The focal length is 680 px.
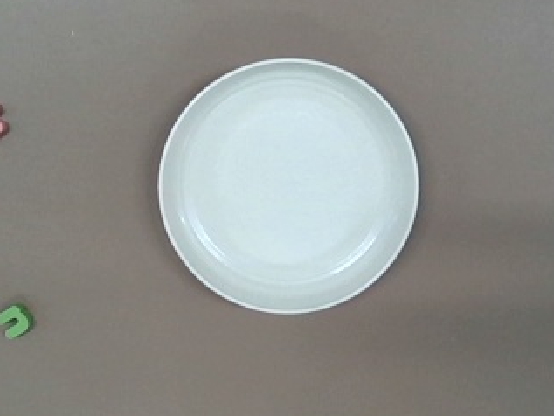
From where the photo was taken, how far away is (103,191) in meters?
0.542

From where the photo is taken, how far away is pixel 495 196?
0.543 m

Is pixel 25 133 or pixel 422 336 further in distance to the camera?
pixel 422 336

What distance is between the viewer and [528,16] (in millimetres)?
514

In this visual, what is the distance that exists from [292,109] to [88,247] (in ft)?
0.658

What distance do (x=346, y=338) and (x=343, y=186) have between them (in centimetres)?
13.1

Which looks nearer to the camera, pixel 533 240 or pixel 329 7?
pixel 329 7

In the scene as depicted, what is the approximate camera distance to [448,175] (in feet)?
1.770

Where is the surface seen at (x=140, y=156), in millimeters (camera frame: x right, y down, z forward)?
(-108, -41, 536)

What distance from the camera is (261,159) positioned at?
532mm

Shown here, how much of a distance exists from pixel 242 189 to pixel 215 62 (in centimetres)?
10.1

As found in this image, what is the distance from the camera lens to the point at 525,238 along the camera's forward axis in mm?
550

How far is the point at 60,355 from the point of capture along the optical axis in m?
0.572

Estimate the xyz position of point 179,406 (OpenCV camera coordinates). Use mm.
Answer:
(-85, 171, 582)

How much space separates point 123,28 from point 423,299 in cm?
32.3

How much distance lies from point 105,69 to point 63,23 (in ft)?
0.149

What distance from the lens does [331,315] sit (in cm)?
56.4

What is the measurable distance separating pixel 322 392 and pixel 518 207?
0.225m

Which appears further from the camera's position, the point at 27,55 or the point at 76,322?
the point at 76,322

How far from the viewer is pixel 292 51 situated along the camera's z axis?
1.703 feet

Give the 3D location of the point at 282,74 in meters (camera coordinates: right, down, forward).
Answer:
(0.004, -0.100, 0.509)
